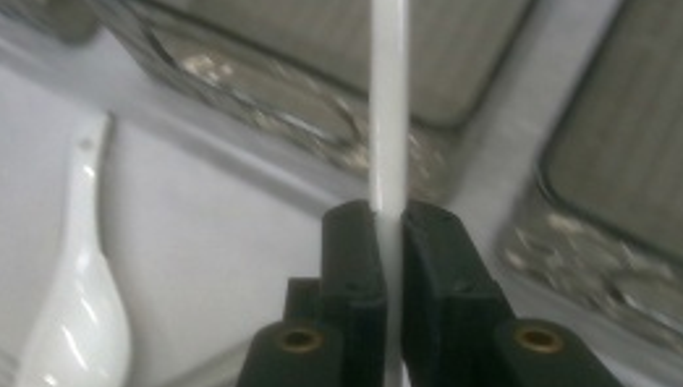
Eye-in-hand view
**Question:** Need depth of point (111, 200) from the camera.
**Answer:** 9.4 in

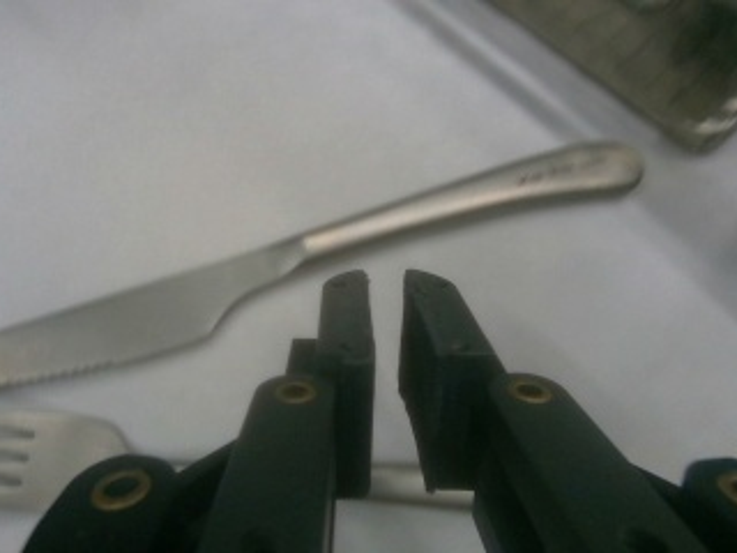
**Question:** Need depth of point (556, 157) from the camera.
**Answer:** 6.4 in

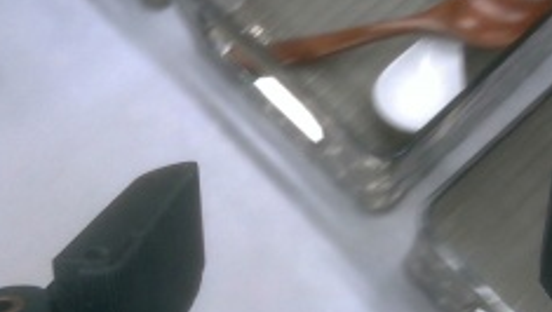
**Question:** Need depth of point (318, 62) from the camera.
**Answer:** 11.1 in

